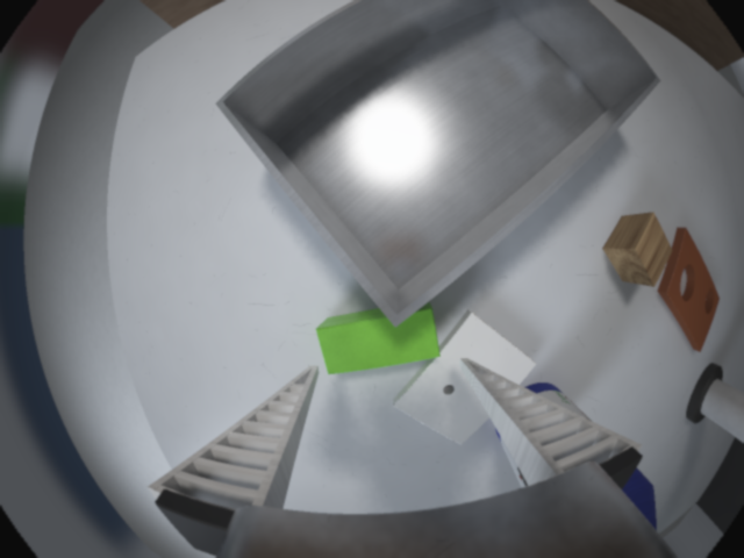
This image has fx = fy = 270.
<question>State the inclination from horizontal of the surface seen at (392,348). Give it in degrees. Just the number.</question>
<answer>0</answer>
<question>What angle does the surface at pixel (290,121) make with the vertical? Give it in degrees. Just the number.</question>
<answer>1</answer>
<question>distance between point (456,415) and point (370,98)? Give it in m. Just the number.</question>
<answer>0.236</answer>
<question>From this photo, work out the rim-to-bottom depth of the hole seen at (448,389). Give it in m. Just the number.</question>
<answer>0.007</answer>
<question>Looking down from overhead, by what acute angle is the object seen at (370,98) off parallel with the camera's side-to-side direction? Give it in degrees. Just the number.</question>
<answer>40</answer>
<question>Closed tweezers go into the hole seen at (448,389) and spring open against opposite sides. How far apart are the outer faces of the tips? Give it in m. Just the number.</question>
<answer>0.008</answer>
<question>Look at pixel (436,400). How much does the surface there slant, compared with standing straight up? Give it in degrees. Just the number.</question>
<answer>90</answer>
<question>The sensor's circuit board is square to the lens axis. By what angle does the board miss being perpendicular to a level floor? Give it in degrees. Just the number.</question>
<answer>82</answer>
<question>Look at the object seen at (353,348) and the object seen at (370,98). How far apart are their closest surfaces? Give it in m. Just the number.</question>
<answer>0.005</answer>
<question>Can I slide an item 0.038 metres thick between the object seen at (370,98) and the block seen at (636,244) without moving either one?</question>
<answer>yes</answer>
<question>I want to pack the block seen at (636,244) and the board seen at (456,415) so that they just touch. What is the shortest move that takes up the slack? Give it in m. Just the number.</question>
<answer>0.104</answer>
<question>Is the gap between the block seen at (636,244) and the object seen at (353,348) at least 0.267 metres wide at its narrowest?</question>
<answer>no</answer>
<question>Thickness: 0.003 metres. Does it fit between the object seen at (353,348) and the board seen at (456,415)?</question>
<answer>yes</answer>
